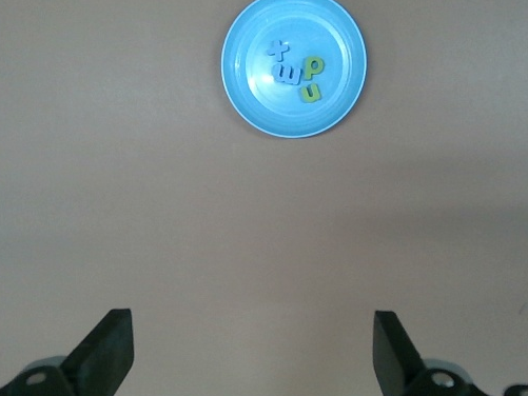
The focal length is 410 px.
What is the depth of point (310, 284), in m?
0.628
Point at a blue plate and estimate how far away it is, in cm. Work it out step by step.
Location: (294, 53)
Edges: (221, 63), (366, 63)
Size in pixels = 366 - 221 = 145 px
Real size ~ 19.8 cm
Distance = focal length * real size / size in pixels = 410 * 19.8 / 145 = 56.0 cm
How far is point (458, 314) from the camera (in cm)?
62.0
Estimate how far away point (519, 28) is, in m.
0.556
